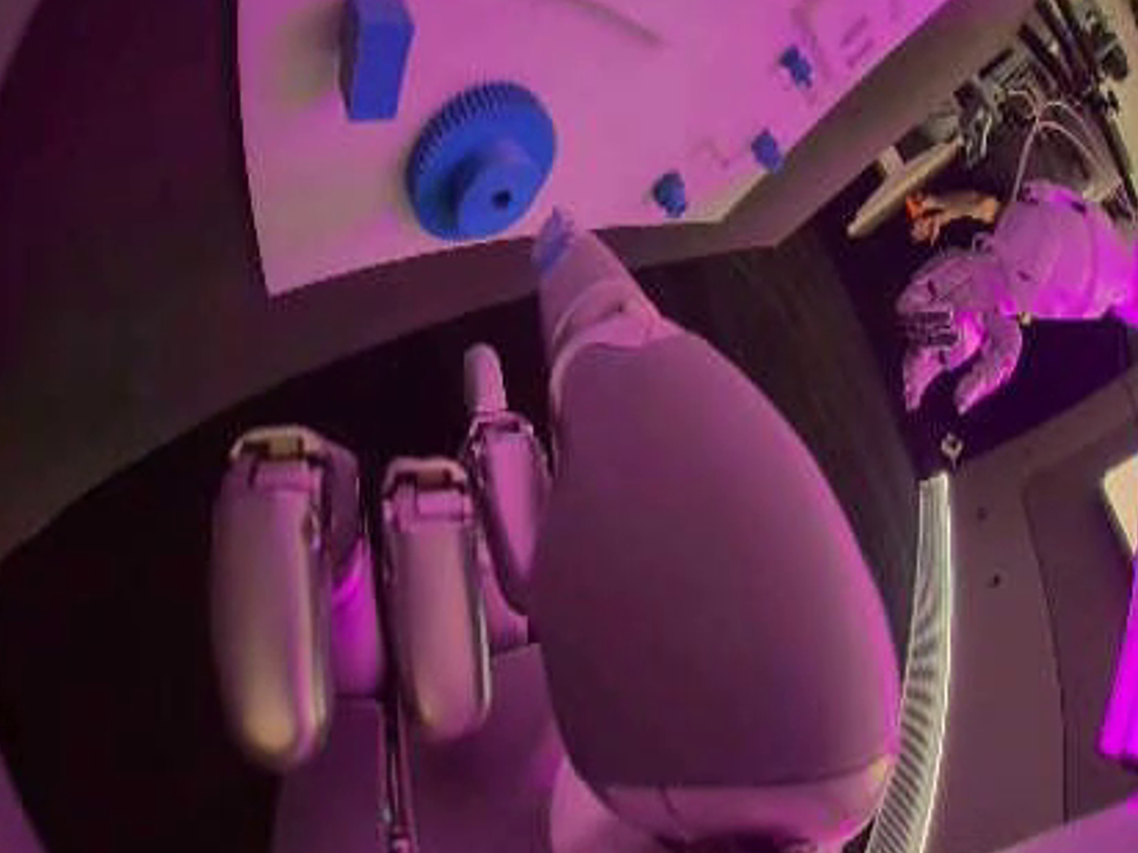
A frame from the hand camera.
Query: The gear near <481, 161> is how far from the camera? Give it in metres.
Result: 0.116 metres
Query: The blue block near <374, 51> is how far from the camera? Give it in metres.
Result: 0.056 metres
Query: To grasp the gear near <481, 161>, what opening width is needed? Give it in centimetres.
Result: 5.7 centimetres
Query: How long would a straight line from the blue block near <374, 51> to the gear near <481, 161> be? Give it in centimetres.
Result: 6.1 centimetres
